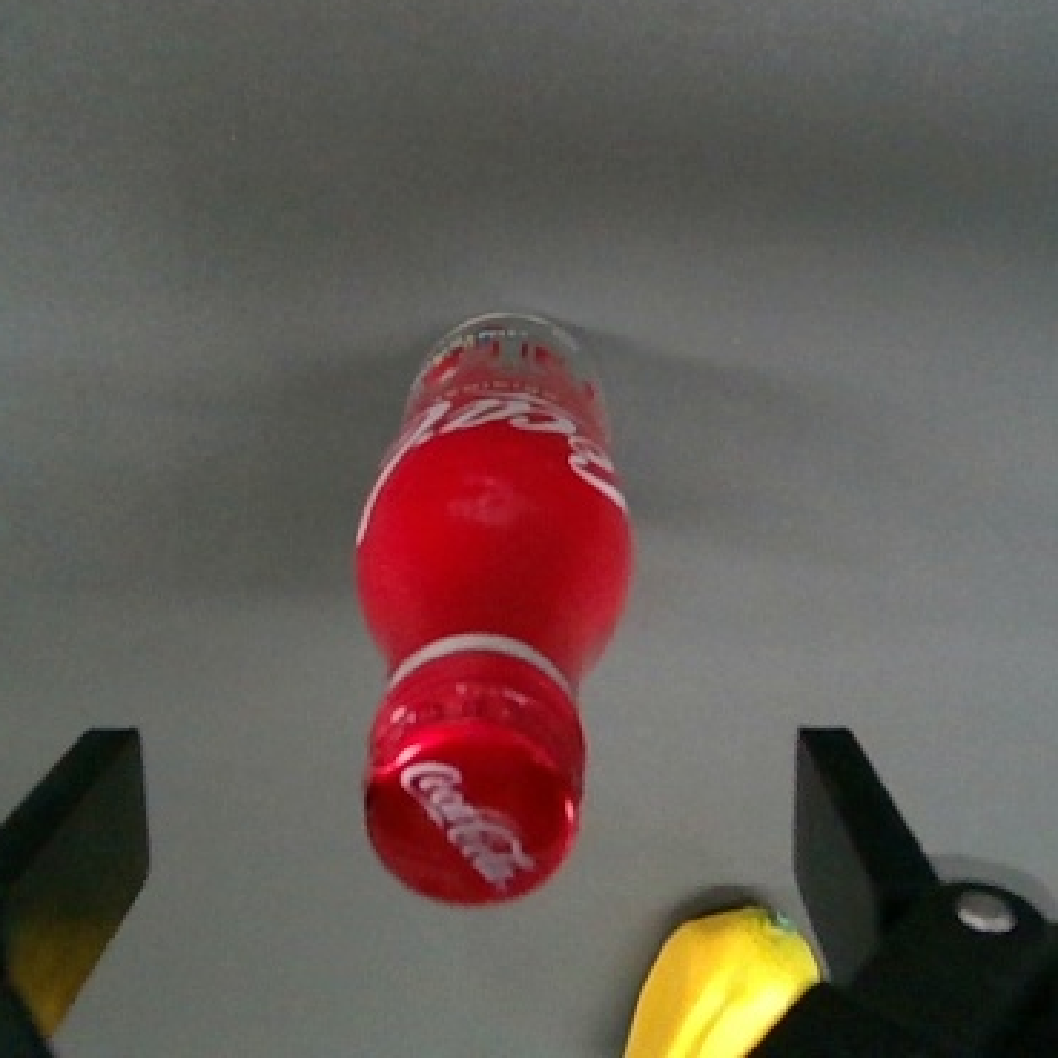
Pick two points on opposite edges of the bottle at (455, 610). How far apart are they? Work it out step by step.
Real span: about 4.2 cm
Opposite edges: (365, 610), (620, 610)
Span in the image = 620 - 365 = 255 px
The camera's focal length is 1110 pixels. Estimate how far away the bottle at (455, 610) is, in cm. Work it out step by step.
Depth = focal length * real span / span in the image = 1110 * 4.2 / 255 = 18.3 cm
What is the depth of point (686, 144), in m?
0.291
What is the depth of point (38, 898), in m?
0.111
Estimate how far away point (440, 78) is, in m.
0.287
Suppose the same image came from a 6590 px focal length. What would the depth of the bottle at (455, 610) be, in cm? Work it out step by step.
Depth = focal length * real span / span in the image = 6590 * 4.2 / 255 = 108.5 cm
